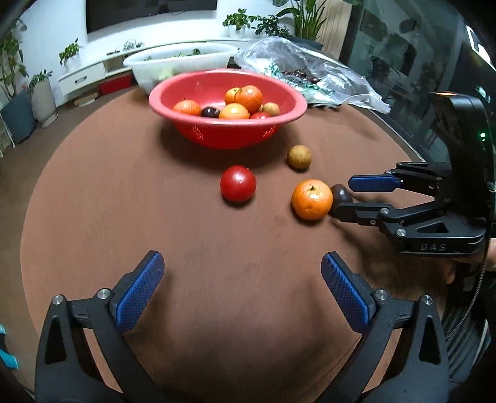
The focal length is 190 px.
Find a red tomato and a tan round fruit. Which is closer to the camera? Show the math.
Red tomato: pixel (238, 183), depth ≈ 15.9 cm
Tan round fruit: pixel (299, 157), depth ≈ 19.8 cm
Compare the depths: 15.9 < 19.8
Answer: red tomato
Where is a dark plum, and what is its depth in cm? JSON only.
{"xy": [340, 194], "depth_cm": 16.6}
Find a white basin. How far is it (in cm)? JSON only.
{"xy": [180, 67], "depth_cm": 23.9}
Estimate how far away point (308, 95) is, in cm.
28.4
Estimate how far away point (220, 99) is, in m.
0.285
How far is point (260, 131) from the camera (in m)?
0.187
